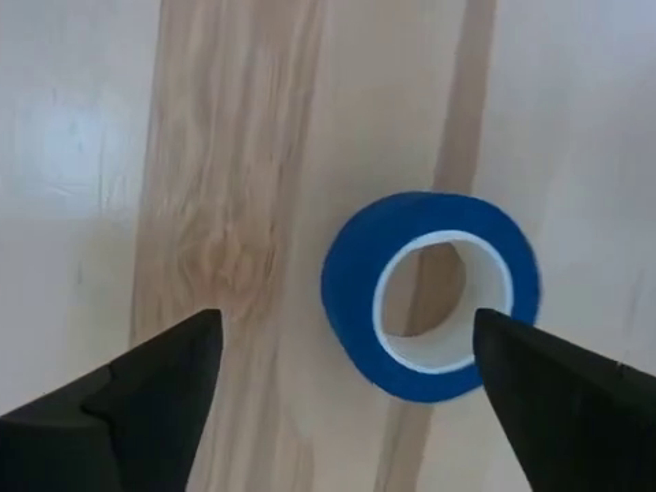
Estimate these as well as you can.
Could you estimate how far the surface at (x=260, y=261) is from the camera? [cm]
About 14.0 cm.
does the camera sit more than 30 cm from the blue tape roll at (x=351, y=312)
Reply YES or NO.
NO.
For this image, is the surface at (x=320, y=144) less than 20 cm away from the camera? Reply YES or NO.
YES.
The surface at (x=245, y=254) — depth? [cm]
Around 13.8 cm.
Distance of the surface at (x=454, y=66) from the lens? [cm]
Around 14.2 cm.
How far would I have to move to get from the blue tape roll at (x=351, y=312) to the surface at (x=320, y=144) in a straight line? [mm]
Best guess: 52 mm.
